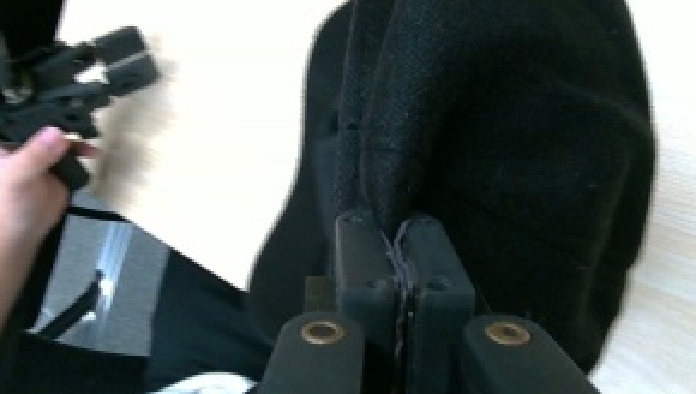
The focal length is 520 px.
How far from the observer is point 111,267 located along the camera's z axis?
1.497 m

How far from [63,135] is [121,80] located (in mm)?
60

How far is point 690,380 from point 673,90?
0.454 ft

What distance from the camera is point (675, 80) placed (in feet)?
0.841

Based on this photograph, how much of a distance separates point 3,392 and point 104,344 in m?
1.127

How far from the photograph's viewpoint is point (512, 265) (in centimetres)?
14.6

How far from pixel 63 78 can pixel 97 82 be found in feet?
0.182

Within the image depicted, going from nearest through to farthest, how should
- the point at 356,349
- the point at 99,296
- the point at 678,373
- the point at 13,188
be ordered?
the point at 356,349
the point at 678,373
the point at 13,188
the point at 99,296

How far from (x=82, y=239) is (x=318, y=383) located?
167.7 centimetres

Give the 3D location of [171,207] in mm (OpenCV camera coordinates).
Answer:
(-153, 10, 449)

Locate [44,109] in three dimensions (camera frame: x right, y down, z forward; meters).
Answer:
(-0.224, -0.064, 0.379)

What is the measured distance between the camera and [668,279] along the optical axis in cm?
25.0

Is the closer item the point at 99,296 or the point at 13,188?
the point at 13,188

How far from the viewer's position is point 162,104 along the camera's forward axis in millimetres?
468

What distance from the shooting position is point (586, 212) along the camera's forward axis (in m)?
0.142

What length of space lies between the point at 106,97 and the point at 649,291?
1.250 feet

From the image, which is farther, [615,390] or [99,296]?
[99,296]

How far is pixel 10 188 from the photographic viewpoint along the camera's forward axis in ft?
1.303

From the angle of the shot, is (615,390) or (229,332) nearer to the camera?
(615,390)

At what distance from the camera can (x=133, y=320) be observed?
147.2 centimetres

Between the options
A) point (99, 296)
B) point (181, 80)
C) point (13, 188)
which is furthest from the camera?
point (99, 296)

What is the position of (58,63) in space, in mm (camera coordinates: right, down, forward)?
(-233, -107, 416)

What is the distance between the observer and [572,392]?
0.061 m
